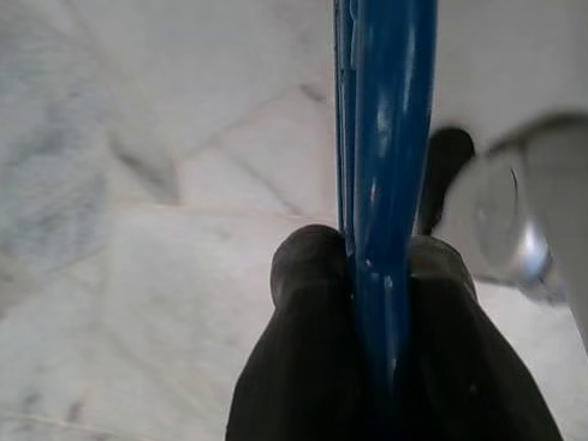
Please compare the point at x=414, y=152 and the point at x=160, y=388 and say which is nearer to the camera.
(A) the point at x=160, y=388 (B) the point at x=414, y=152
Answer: B
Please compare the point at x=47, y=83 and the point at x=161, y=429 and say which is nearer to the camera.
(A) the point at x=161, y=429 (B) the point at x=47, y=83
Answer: B
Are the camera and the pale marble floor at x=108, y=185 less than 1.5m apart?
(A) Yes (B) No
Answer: A
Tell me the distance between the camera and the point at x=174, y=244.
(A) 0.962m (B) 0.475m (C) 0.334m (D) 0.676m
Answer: D
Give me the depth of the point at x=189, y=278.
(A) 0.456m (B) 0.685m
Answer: B
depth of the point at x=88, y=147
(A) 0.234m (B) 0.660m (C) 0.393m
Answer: B
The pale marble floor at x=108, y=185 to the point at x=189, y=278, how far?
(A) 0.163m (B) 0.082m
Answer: A
